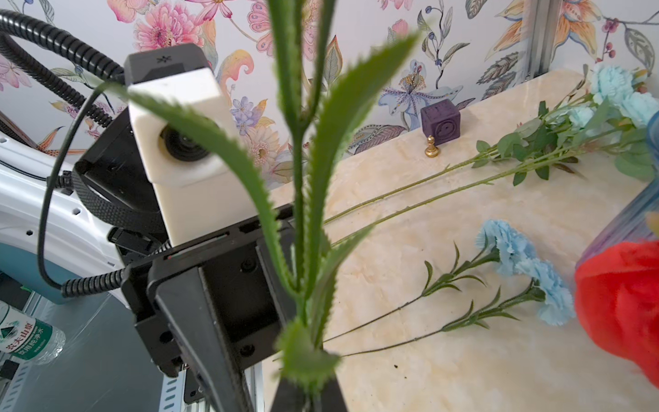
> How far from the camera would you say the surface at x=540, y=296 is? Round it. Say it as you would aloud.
thirty-nine centimetres
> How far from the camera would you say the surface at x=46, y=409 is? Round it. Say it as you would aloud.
fifty centimetres
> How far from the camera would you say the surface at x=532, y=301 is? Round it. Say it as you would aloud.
forty-one centimetres
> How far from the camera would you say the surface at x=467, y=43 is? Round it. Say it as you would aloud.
sixty-six centimetres
